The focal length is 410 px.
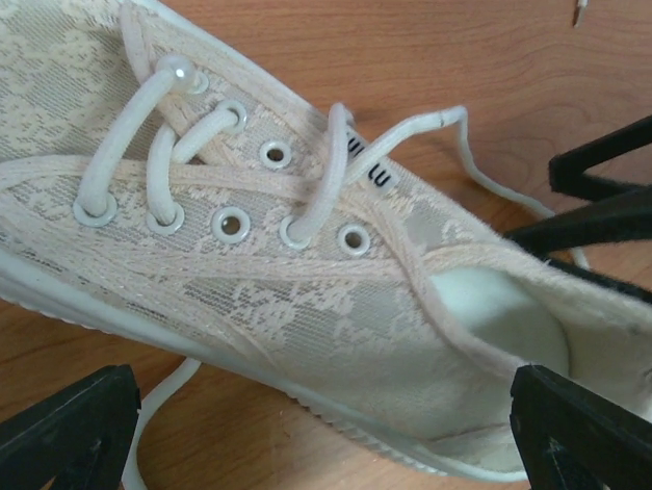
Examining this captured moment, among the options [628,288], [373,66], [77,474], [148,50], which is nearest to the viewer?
[77,474]

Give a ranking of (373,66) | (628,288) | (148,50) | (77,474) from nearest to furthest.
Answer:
(77,474) < (148,50) < (628,288) < (373,66)

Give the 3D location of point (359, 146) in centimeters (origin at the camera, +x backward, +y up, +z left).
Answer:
(-11.2, 2.7, -0.9)

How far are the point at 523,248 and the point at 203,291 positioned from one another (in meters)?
0.113

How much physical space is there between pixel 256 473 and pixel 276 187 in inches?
3.89

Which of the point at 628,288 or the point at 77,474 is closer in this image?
the point at 77,474

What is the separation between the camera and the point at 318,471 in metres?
0.144

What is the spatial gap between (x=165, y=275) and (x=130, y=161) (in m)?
0.031

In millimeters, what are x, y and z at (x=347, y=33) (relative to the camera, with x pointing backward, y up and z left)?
(-202, 105, -11)

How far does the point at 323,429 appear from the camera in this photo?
5.84 inches

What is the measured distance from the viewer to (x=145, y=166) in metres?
0.100

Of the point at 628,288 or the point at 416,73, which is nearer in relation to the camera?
the point at 628,288

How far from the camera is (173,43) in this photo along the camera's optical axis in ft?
0.350

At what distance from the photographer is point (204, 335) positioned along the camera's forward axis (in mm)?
96

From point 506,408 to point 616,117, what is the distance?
0.242 metres

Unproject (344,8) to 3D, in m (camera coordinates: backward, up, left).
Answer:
(-0.205, 0.120, -0.009)

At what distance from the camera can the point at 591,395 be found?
0.075 meters

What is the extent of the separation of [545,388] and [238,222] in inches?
2.99

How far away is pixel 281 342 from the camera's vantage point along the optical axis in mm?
98

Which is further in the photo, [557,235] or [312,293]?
[557,235]

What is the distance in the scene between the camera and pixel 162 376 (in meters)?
0.135

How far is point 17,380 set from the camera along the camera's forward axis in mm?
120

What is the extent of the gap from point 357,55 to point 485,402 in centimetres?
16.6
